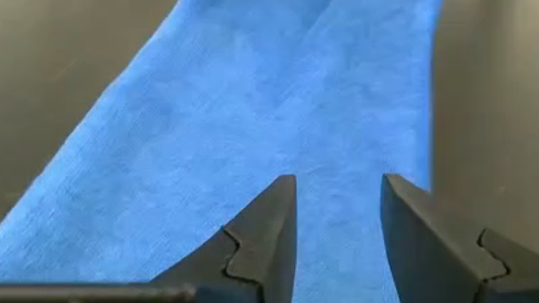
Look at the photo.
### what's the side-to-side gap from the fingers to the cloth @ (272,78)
0.024 meters to the left.

